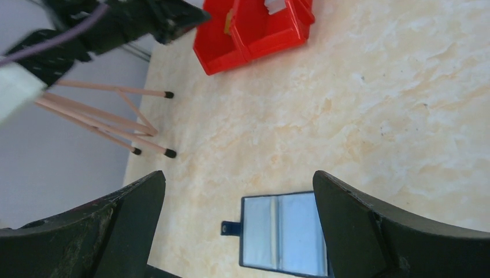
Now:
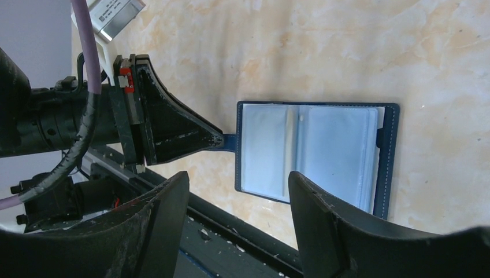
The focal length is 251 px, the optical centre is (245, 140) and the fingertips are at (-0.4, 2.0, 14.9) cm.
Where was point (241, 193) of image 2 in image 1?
[243, 267]
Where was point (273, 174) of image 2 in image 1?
[264, 247]
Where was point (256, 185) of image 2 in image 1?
[253, 259]
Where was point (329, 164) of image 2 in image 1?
[299, 232]
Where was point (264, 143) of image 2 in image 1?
[258, 225]
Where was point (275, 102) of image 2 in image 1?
[264, 195]
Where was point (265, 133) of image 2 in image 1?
[258, 217]
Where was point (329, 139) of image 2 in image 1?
[297, 215]
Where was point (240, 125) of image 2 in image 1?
[242, 214]
